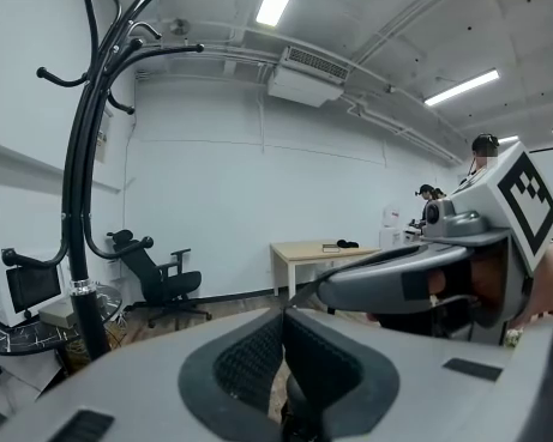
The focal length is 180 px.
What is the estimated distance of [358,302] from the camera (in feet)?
0.373

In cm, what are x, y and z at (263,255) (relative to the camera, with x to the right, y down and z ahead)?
(-17.7, 46.7, 239.4)

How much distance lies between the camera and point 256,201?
236.3cm

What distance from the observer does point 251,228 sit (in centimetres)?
234.1

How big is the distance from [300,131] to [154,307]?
317.8 cm

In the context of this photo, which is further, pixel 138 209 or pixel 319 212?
pixel 319 212

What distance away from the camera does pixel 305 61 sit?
1.690m

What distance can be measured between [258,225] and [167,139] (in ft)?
5.337

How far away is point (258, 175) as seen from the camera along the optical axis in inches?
93.51

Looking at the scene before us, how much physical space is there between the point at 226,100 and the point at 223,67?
0.491m

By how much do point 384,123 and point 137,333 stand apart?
450.3 centimetres

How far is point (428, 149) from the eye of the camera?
11.269ft

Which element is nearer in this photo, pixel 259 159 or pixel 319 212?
pixel 259 159

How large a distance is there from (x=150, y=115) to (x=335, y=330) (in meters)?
2.836

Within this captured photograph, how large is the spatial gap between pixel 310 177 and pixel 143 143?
2.319 meters

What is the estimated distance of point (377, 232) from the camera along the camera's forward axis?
10.266 feet

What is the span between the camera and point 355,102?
7.653 ft

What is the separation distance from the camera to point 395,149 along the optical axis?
3.367 metres

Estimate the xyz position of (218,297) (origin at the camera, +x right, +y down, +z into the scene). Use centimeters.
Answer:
(-74.8, 99.8, 219.2)

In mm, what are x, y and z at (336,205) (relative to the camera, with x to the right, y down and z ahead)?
(956, -250, 2797)

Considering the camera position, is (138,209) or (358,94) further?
(358,94)
